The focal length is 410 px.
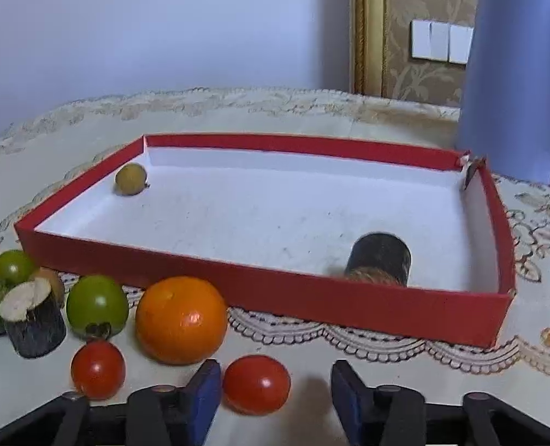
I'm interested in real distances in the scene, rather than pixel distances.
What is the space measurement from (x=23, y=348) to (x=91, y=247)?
72mm

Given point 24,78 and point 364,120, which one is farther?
point 24,78

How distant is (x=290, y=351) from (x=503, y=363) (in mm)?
107

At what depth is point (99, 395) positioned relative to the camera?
0.506 ft

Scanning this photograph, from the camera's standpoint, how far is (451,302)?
0.555ft

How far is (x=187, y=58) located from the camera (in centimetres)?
98.4

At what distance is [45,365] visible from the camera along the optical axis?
0.180 meters

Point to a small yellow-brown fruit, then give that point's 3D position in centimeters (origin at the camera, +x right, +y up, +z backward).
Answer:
(130, 178), at (-12.2, 4.0, -33.1)

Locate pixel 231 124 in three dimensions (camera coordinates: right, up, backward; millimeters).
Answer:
(-56, 130, -522)

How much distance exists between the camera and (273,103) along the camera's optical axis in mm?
612

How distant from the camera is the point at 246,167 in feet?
1.231

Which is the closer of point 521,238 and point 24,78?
point 521,238

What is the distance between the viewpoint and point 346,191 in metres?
0.326

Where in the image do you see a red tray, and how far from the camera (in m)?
[258, 285], 0.198 m

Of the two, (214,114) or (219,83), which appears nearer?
(214,114)

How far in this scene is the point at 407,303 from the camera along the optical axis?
176 mm

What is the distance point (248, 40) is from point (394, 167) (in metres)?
0.756

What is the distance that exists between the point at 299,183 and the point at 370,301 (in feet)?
0.580

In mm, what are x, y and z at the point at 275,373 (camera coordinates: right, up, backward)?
(0, -59, -153)

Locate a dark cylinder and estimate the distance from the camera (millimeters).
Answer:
[379,257], 194 millimeters

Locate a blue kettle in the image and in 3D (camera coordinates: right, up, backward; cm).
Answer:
(537,72), at (24.7, 15.2, -31.4)
